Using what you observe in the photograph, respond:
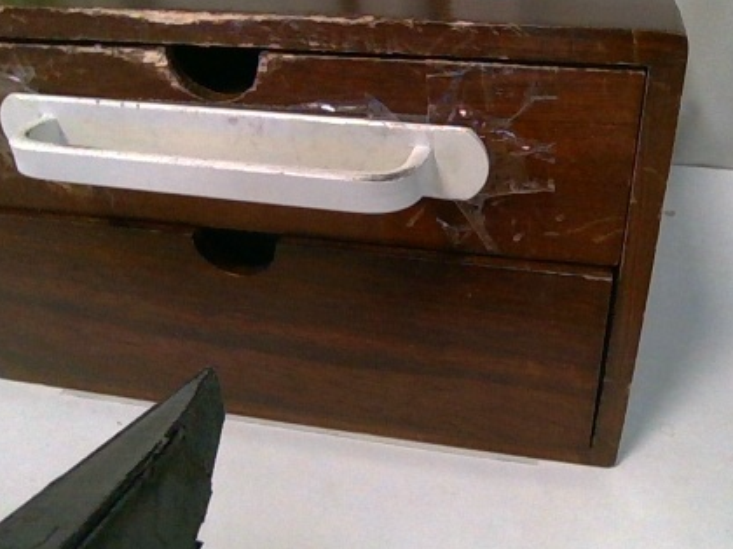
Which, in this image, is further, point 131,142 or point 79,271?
point 79,271

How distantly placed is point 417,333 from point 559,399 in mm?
71

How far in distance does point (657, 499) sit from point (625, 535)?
0.087 feet

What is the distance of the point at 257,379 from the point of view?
35.9 centimetres

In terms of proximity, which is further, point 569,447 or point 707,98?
point 707,98

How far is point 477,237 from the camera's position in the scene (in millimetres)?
276

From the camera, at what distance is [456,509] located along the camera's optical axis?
0.325m

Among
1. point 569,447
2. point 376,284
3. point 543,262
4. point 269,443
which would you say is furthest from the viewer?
point 269,443

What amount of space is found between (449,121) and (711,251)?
1.057 feet

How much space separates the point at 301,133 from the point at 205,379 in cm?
18.3

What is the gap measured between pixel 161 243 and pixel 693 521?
0.271m

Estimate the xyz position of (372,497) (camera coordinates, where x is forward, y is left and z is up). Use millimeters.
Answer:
(335, -4, -105)

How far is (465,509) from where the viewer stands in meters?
0.325

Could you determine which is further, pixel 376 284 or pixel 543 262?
pixel 376 284

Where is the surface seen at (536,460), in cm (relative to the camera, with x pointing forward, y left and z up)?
(34.2, -8.4, -9.2)

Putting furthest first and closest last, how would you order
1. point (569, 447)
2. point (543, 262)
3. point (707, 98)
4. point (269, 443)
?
1. point (707, 98)
2. point (269, 443)
3. point (569, 447)
4. point (543, 262)

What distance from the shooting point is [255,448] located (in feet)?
1.201

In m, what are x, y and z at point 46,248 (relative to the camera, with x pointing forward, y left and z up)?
(0.348, 0.152, 0.013)

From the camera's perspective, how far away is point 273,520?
33.1 centimetres

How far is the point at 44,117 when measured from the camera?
0.978 feet

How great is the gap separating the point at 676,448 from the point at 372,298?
0.573 ft

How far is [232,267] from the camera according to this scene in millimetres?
322

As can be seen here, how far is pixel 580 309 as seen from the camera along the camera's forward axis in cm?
27.7
